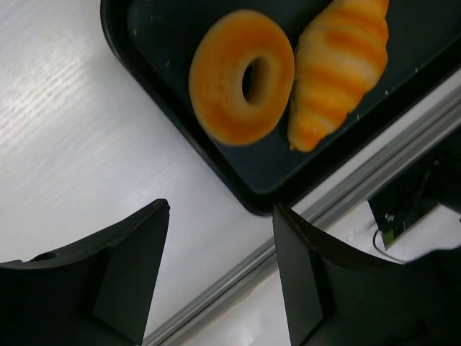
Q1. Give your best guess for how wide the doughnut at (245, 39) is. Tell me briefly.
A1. The span of the doughnut at (245, 39) from edge to edge is 8.0 cm.

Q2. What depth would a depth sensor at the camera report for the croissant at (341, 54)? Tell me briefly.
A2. The croissant at (341, 54) lies at roughly 21.8 cm from the camera.

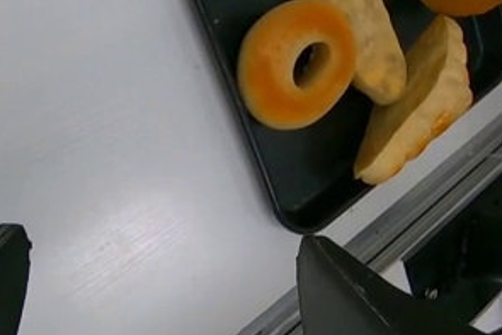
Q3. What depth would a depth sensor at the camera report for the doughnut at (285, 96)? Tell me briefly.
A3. The doughnut at (285, 96) lies at roughly 47.1 cm from the camera.

